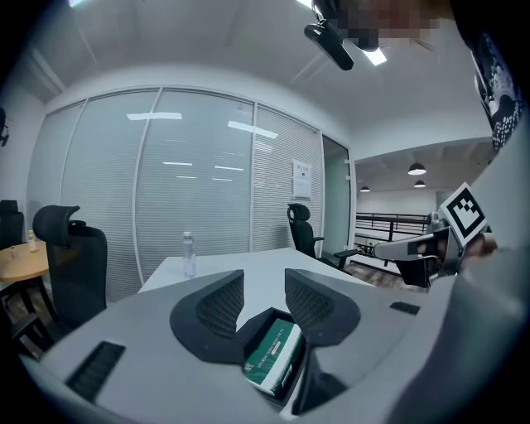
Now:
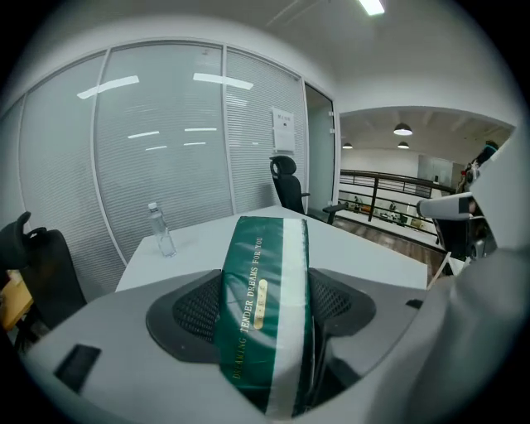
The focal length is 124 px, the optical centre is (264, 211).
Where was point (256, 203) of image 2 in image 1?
[272, 243]
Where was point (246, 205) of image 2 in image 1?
[262, 244]
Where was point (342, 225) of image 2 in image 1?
[357, 271]
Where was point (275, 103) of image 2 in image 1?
[295, 154]
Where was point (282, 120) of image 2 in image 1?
[301, 170]
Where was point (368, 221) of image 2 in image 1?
[385, 266]
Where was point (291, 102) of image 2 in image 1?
[309, 153]
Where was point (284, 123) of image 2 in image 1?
[302, 173]
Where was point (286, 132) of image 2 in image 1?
[303, 181]
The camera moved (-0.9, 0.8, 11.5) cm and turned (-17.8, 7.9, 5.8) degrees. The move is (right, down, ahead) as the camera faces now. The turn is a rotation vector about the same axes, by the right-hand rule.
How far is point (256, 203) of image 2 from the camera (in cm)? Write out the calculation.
Same point in image 1: (272, 243)
Lens distortion: small
Corrected for the turn = (272, 243) rotated by (17.8, -7.9, -5.8) degrees = (256, 204)
Shift in y = 204 − 203 = 1 px, too small to triangulate
Depth ≈ 129.7 cm
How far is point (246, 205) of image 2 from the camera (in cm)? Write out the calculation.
Same point in image 1: (262, 244)
Lens distortion: small
Corrected for the turn = (262, 244) rotated by (17.8, -7.9, -5.8) degrees = (246, 206)
Shift in y = 206 − 205 = 1 px, too small to triangulate
Depth ≈ 123.8 cm
